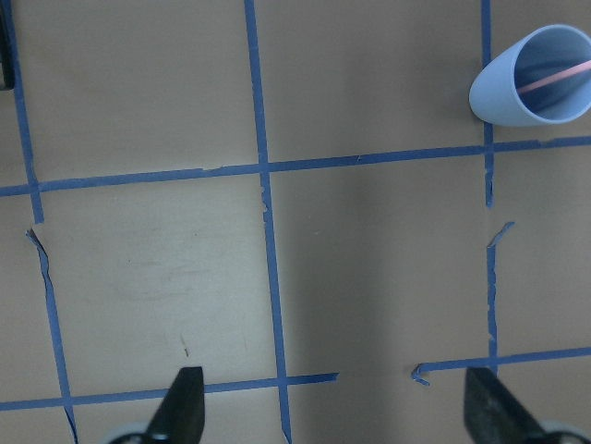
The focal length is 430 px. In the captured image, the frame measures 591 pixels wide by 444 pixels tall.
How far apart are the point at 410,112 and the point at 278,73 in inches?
5.64

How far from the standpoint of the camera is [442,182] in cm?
45.9

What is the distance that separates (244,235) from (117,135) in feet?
0.544

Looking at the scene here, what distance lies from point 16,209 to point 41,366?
0.174 meters

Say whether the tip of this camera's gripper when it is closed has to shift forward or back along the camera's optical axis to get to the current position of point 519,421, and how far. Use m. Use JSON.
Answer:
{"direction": "back", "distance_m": 0.049}

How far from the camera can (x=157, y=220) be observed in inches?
17.85

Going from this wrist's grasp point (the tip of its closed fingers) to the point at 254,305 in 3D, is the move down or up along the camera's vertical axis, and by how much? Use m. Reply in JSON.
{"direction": "down", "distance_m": 0.034}

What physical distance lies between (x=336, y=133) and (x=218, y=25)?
161 mm

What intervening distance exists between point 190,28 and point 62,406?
1.418ft

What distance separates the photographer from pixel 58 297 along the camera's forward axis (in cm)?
46.0

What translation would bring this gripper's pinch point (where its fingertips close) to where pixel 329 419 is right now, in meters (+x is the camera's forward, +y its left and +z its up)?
(0.329, -0.022, -0.169)

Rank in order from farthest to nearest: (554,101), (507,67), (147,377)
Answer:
(147,377), (554,101), (507,67)

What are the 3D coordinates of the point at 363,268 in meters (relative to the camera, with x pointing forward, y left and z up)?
(0.468, -0.070, -0.052)

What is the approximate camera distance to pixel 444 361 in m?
0.485

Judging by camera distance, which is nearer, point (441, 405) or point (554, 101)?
point (554, 101)

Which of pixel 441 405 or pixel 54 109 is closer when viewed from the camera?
pixel 54 109

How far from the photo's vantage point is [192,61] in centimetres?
43.3

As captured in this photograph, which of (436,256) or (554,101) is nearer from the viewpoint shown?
(554,101)

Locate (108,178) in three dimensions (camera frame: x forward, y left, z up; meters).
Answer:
(0.446, 0.199, 0.044)

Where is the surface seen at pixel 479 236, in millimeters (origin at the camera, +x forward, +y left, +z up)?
(468, -197, -17)

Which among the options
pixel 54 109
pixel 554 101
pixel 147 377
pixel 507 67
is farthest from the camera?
pixel 147 377

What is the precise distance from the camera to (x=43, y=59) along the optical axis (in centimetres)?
42.8

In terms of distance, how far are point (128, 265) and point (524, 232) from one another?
0.431 meters

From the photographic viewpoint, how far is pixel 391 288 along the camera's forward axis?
1.549 ft

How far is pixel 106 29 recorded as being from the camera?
42.6cm

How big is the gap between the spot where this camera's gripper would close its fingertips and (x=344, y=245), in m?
0.307

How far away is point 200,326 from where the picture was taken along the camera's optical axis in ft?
1.542
